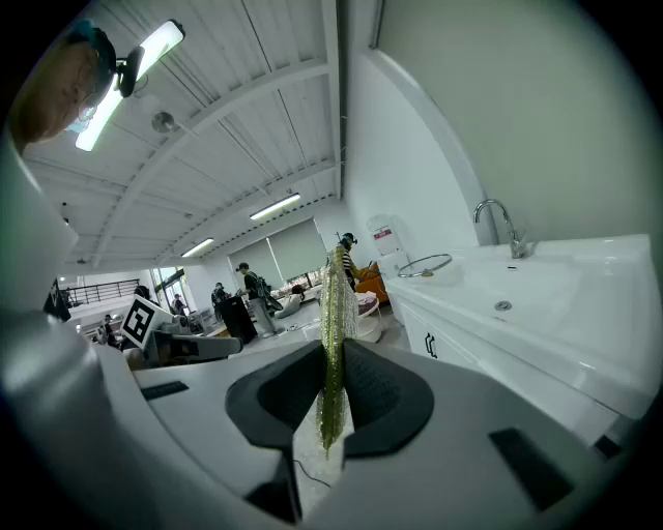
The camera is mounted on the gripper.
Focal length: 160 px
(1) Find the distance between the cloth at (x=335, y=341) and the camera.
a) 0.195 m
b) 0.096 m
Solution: b)
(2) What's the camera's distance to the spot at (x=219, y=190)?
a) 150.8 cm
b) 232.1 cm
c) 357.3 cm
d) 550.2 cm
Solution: b)
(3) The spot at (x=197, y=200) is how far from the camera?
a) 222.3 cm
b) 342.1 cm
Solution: a)
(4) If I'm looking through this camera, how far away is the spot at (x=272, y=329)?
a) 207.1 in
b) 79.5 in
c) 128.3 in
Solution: c)
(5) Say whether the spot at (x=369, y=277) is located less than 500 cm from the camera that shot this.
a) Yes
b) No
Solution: a)
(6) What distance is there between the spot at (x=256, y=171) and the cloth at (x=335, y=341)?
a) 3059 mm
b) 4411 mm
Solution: a)
